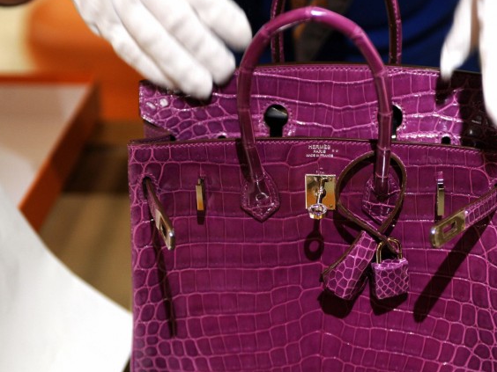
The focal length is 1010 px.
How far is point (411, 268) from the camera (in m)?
0.680
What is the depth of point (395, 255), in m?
0.673
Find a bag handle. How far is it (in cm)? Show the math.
Pixel: (257, 178)
Edges: (259, 220), (342, 16)
Apparent size = sqrt((342 - 259)**2 + (220 - 16)**2) = 220 px
True size ~ 13.9 cm
Depth = focal length * true size / apparent size = 1010 * 13.9 / 220 = 63.8 cm
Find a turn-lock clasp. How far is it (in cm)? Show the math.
Pixel: (319, 194)
Edges: (317, 219), (321, 175)
Apparent size = sqrt((321 - 317)**2 + (219 - 175)**2) = 44 px
True size ~ 2.9 cm
Depth = focal length * true size / apparent size = 1010 * 2.9 / 44 = 66.6 cm
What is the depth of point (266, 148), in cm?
66.2
